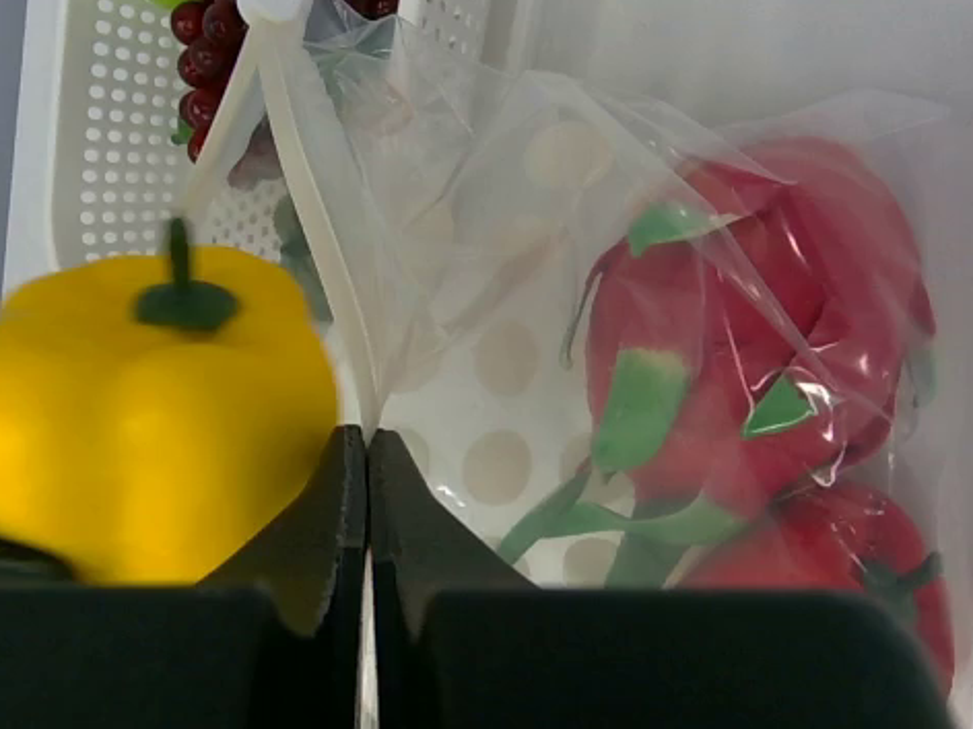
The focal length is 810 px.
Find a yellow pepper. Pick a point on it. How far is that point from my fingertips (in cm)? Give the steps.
Where the fingertips would meet: at (367, 447), depth ≈ 14.9 cm
Yellow pepper: at (137, 414), depth ≈ 13.2 cm
Ahead = object depth − fingertip depth = 13.2 − 14.9 = -1.7 cm
Right of the fingertips ≈ -3.7 cm
Down from the fingertips ≈ -0.7 cm
Straight-line distance = √(ahead² + right² + down²) = √((-1.7)² + (-3.7)² + (-0.7)²) = 4.1 cm
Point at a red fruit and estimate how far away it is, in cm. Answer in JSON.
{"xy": [188, 15], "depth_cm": 37.9}
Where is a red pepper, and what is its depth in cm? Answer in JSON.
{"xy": [837, 538], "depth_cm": 24.8}
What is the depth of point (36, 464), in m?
0.13
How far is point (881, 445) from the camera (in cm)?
25.7
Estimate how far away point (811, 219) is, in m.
0.25
